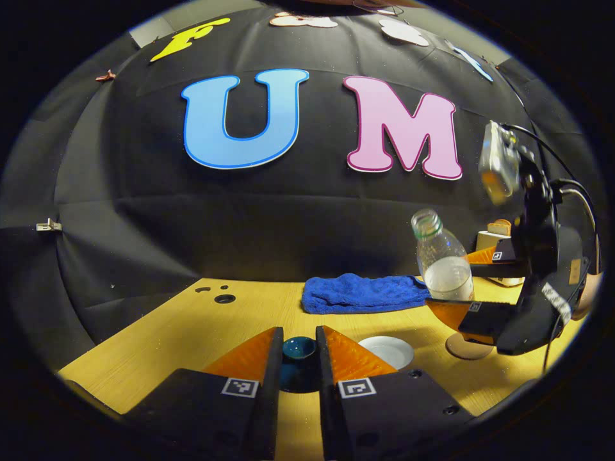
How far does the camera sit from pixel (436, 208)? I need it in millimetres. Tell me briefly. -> Maybe 471mm.
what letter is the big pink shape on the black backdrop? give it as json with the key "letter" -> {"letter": "M"}
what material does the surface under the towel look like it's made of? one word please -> wood
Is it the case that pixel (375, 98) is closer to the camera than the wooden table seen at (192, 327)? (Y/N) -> N
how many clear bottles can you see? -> just one
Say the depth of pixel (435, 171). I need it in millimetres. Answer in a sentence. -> I'd say 436mm.
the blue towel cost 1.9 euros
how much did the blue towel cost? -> the blue towel cost 1.9 euros.
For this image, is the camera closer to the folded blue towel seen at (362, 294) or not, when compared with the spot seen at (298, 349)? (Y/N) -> N
